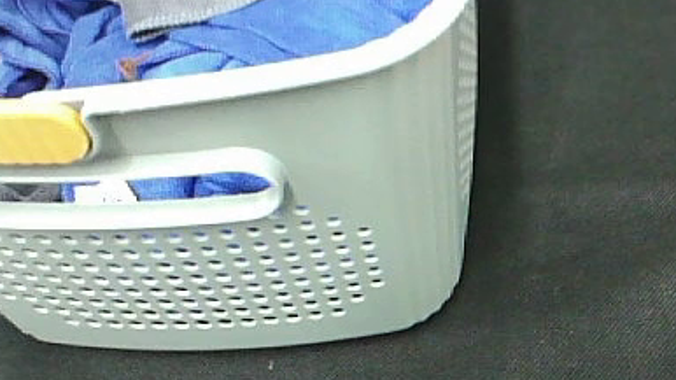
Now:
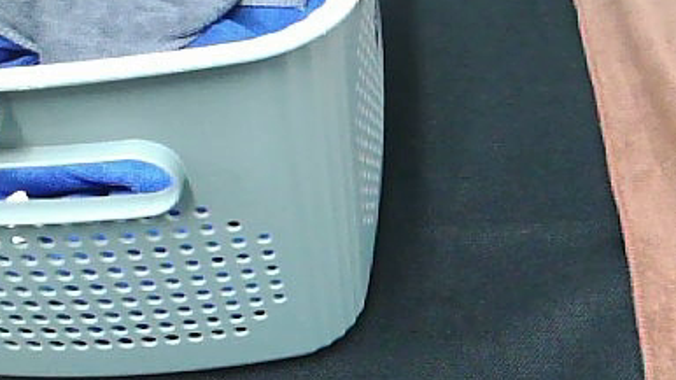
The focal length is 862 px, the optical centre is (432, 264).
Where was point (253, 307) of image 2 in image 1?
[350, 291]
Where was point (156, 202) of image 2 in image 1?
[257, 205]
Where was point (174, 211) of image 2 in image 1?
[274, 211]
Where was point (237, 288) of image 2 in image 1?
[335, 274]
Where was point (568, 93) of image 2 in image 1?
[674, 30]
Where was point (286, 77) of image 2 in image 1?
[391, 85]
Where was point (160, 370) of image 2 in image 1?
[258, 345]
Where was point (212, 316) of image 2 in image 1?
[310, 299]
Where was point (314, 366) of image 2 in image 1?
[410, 340]
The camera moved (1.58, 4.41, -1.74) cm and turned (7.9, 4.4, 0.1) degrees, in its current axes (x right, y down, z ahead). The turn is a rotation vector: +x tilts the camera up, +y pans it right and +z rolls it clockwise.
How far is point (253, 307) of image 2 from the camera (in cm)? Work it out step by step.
In image 1: (350, 291)
Lens distortion: small
With the camera's turn undone = (350, 291) rotated by (-7.9, -4.4, -0.1) degrees = (281, 412)
Parallax in y = 412 - 307 = 105 px
Pixels from centre = 412 - 264 = 148 px
Depth = (focal length · move down - pixels from centre · move ahead) / parallax = (862 · 4.41 - 148 · (-1.74)) / 105 = (3801.42 - (-257.52)) / 105 = 4058.94 / 105 = 38.7 cm
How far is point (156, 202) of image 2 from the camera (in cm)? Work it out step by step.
In image 1: (257, 205)
Lens distortion: small
With the camera's turn undone = (257, 205) rotated by (-7.9, -4.4, -0.1) degrees = (187, 324)
Parallax in y = 324 - 202 = 122 px
Pixels from centre = 324 - 264 = 60 px
Depth = (focal length · move down - pixels from centre · move ahead) / parallax = (862 · 4.41 - 60 · (-1.74)) / 122 = (3801.42 - (-104.4)) / 122 = 3905.82 / 122 = 32.0 cm
